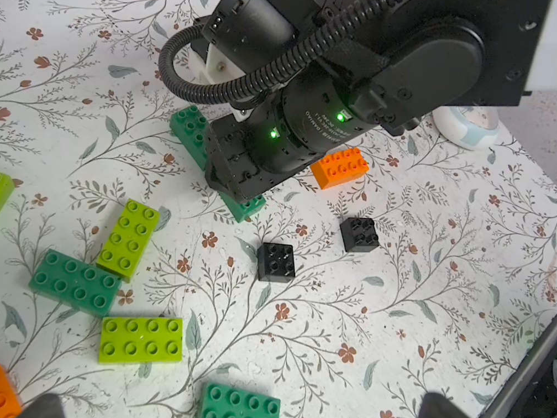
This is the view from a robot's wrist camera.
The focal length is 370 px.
(1) Using depth, how far is the spot at column 276, row 277 from the spot at column 355, row 50? Answer in a sentence.
Solution: As the crow flies, the spot at column 276, row 277 to the spot at column 355, row 50 is 226 millimeters.
(2) Identify the one closer to the camera: the spot at column 395, row 367 or the spot at column 372, row 210. Answer in a sentence.
Solution: For the spot at column 395, row 367 versus the spot at column 372, row 210, closer to the camera is the spot at column 395, row 367.
(3) am i right that the spot at column 246, row 413 is further from camera than the spot at column 276, row 277
Return a boolean.
Solution: false
